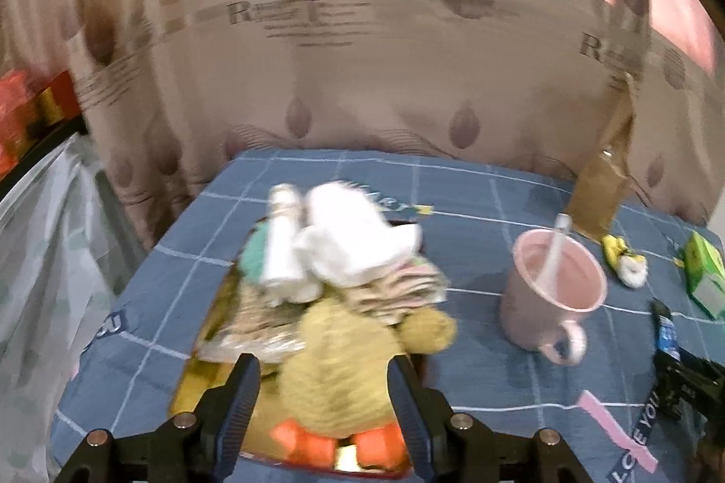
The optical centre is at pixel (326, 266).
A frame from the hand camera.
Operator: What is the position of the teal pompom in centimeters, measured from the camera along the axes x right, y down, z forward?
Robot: (-6.3, -1.2, 26.7)
